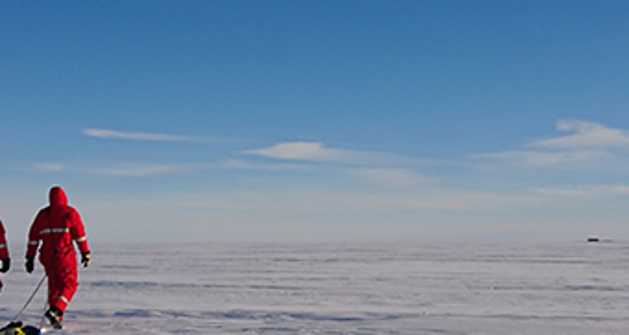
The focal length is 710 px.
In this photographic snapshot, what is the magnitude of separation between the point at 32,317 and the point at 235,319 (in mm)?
3491

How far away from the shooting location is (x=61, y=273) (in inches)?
346

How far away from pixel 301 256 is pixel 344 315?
26.8m

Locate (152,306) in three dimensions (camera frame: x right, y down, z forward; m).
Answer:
(-2.65, 2.30, 11.38)

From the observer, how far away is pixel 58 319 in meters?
8.54

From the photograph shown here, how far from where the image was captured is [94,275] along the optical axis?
20.3m

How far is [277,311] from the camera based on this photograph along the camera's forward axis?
1060 cm

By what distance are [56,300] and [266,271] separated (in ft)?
45.7

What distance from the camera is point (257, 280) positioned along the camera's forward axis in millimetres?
17738

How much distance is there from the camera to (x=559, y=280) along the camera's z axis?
17.4 m

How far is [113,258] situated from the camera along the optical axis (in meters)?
35.7

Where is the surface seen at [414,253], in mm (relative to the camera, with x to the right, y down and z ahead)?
(6121, 5452, 43919)

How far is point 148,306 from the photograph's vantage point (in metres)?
11.4

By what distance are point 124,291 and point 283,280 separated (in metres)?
4.72

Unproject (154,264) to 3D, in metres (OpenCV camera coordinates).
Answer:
(-6.42, 3.94, 27.99)

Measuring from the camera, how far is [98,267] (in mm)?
25042
